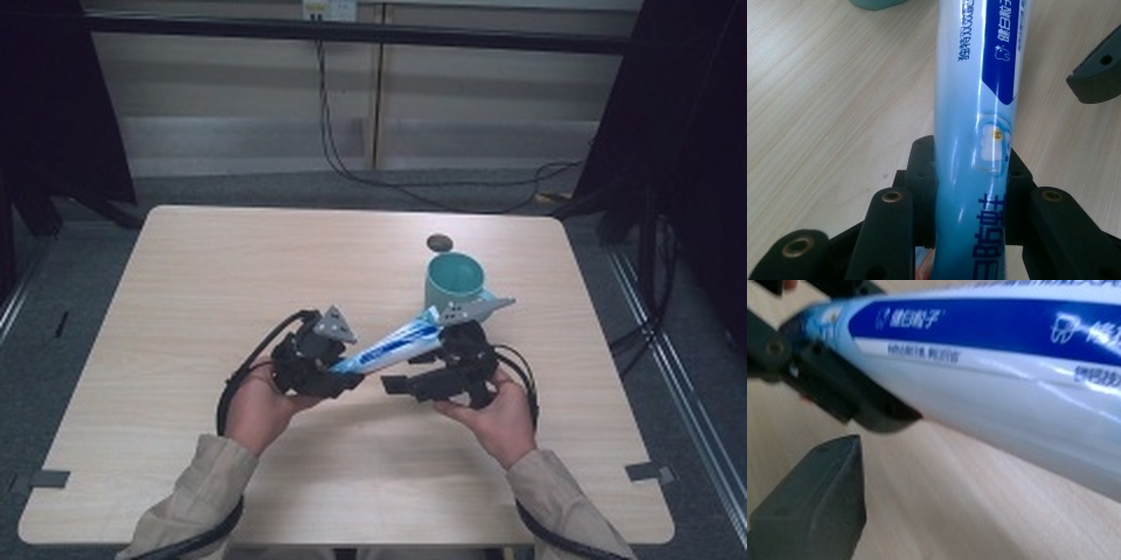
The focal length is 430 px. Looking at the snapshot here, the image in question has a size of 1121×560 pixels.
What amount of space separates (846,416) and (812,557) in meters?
0.071

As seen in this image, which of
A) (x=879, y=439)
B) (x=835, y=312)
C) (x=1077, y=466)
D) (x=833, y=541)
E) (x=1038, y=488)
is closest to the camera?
(x=1077, y=466)

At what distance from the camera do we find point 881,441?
0.823 ft

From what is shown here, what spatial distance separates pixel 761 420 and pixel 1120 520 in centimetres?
23.8

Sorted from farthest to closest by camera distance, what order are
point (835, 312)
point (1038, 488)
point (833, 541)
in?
point (1038, 488) → point (835, 312) → point (833, 541)

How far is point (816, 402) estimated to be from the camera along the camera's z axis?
0.455 ft

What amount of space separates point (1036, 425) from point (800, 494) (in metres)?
0.045

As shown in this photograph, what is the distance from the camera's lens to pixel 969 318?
69mm

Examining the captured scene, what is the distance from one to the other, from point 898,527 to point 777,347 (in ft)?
0.384

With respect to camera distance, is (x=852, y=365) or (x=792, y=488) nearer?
(x=792, y=488)

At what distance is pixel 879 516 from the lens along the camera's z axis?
0.220m

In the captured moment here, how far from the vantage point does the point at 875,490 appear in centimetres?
23.2

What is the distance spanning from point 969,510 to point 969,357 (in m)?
0.146

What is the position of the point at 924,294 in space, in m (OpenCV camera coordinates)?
(-0.002, -0.023, 0.081)

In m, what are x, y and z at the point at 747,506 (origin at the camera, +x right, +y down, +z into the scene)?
(-0.110, 0.051, 0.257)

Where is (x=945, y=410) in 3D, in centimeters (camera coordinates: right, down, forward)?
(0.2, -0.2, 7.6)

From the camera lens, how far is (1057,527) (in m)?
0.180

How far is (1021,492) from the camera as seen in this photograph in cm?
19.7

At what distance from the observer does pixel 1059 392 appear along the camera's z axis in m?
0.056

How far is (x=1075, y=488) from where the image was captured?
0.188 m

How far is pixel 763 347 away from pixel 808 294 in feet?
0.938

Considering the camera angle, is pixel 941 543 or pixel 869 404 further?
pixel 941 543

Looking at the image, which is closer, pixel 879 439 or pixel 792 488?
pixel 792 488
